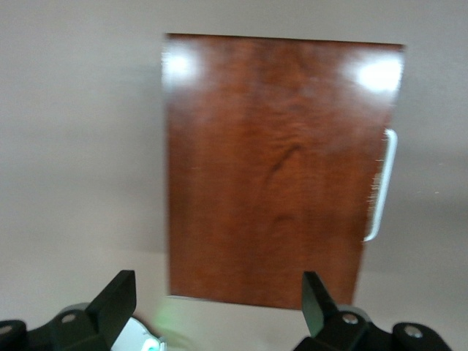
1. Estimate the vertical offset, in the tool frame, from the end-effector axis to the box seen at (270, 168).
59 mm up.
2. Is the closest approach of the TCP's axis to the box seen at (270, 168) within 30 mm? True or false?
False.
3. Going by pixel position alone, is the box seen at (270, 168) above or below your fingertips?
Above.
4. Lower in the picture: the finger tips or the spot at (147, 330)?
The spot at (147, 330).
